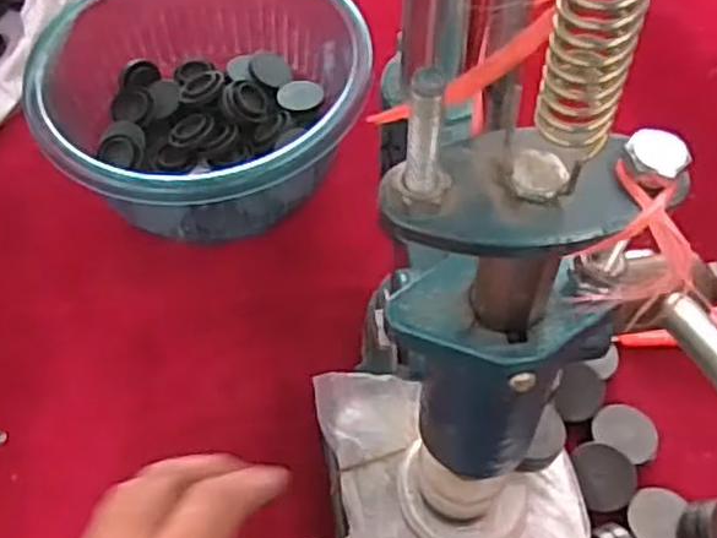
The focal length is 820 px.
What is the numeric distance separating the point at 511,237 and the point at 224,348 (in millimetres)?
317

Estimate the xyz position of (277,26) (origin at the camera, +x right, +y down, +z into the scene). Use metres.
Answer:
(-0.059, -0.175, 0.581)

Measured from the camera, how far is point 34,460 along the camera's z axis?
1.454 feet

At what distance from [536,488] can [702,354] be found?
0.156 m

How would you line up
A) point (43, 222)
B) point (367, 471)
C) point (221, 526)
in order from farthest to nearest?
point (43, 222) → point (367, 471) → point (221, 526)

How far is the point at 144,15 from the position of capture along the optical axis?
0.568 m

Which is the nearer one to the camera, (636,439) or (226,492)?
(226,492)

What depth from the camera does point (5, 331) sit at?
1.608 ft

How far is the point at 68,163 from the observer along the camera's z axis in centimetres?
45.2

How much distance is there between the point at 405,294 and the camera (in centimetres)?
25.7

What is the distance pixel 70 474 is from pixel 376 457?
0.556ft

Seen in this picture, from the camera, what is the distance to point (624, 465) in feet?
1.379

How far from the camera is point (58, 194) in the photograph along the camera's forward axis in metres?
0.542

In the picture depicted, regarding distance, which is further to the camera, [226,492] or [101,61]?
[101,61]

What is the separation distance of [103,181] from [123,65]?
163mm

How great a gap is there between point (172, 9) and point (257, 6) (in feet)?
0.204

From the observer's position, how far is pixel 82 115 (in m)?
0.557

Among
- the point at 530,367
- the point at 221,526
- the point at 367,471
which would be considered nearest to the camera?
the point at 530,367

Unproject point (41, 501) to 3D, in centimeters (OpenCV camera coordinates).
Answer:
(-17.1, 12.5, 43.0)

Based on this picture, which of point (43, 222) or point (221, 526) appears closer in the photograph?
point (221, 526)

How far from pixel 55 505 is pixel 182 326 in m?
0.125

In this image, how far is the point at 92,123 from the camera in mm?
562

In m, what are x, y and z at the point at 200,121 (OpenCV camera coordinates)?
(-0.111, -0.103, 0.560)
